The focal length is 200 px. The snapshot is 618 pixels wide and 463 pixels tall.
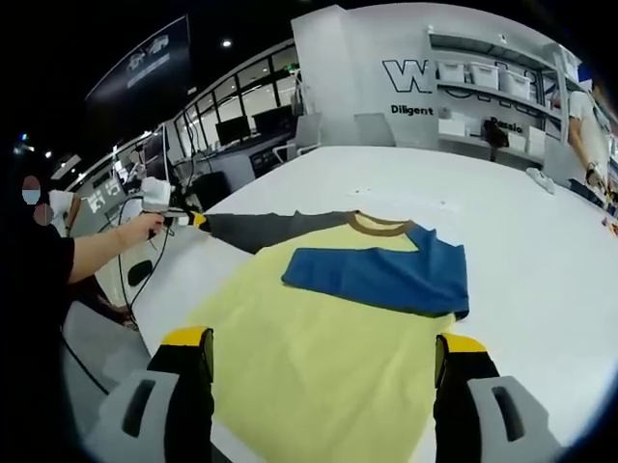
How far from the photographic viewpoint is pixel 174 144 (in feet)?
14.66

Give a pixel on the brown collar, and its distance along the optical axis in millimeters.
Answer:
(378, 225), 391 millimeters

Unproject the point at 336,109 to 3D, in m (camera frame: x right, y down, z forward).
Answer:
(0.206, -1.713, 2.237)

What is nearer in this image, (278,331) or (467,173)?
(278,331)

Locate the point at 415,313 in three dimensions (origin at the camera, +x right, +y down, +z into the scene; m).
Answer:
(0.121, 0.092, 0.229)

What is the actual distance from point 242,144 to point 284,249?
261.2 cm

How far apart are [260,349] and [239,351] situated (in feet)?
0.10

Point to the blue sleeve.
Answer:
(381, 276)

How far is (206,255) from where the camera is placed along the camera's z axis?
0.42m

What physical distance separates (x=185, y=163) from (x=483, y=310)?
5430 mm

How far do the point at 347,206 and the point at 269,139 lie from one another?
7.138 ft

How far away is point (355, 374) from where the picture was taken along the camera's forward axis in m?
0.18

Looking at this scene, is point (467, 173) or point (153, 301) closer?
point (153, 301)

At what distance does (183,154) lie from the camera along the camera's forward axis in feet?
15.82

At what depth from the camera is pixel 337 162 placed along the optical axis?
2.642 feet

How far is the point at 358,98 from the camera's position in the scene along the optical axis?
2.09 m

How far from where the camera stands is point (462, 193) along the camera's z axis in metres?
0.45

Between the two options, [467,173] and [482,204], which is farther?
[467,173]

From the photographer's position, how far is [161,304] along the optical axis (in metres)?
0.30
